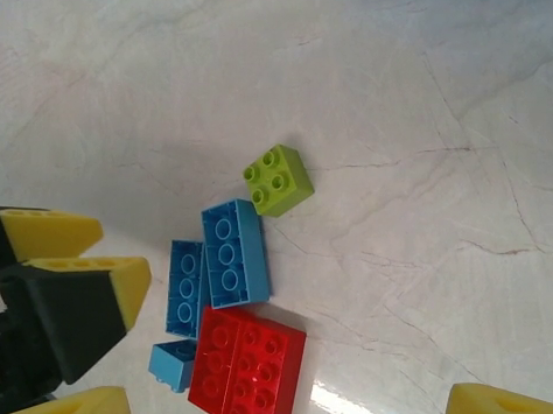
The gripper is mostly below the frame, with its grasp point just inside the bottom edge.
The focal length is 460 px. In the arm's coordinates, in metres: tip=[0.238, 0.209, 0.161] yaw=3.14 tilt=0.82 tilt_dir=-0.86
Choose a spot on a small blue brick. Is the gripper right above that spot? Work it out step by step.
Small blue brick: pixel (174, 363)
Going straight down, the gripper lands at: (471, 342)
Error right in the picture ~ -0.173 m
Error up in the picture ~ -0.018 m
Picture right, in the arm's axes = (cos(yaw), sin(yaw)) = (cos(3.14), sin(3.14)) = (-1.000, 0.002)
Picture up, in the arm's axes = (-sin(yaw), cos(yaw)) = (-0.002, -1.000)
Move = error right * picture right + error up * picture up = -0.173 * (-1.000, 0.002) + (-0.018) * (-0.002, -1.000) = (0.173, 0.018) m
New position = tip + move = (0.238, 0.209) + (0.173, 0.018) = (0.411, 0.227) m
Length of the move = sqrt(0.173**2 + 0.018**2) = 0.174 m
Lined up (within 0.02 m)? 0.174 >= 0.02, so no
